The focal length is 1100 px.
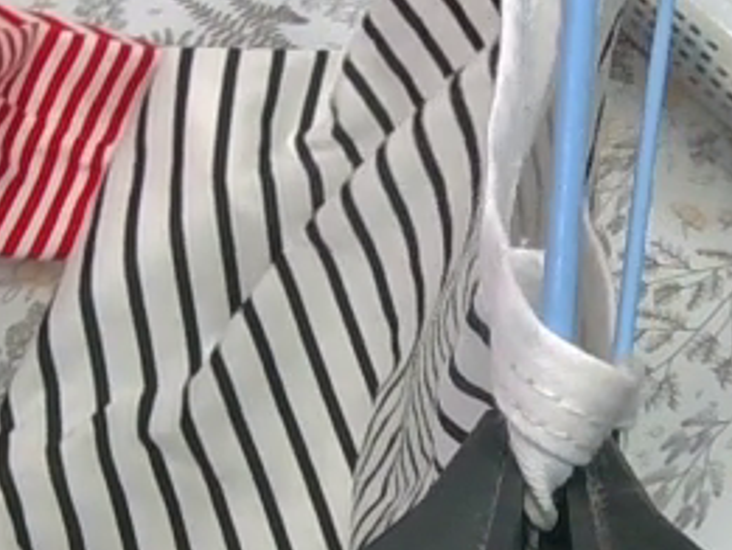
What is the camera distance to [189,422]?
1.514 feet

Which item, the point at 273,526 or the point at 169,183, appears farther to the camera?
the point at 169,183

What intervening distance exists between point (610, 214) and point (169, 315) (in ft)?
0.684

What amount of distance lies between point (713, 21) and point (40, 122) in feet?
0.935

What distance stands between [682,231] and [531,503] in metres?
0.431

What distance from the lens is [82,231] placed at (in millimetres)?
485

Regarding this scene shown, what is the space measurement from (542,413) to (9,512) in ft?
1.235

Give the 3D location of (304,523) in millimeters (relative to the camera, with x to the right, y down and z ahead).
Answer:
(-24, 100, 449)

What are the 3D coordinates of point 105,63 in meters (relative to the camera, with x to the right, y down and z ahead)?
(-0.108, -0.089, 0.491)

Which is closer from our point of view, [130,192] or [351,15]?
[130,192]

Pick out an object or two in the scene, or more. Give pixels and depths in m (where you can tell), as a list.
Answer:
- strap [567,391]: 0.116 m
- hanger [581,49]

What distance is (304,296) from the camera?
0.473 m

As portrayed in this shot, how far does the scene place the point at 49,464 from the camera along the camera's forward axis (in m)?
0.459

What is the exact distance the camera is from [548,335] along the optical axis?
0.382 ft

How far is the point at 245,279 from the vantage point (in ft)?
1.599

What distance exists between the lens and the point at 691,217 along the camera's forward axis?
1.738ft

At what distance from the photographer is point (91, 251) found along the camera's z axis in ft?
1.590

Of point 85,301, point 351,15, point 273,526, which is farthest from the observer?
point 351,15
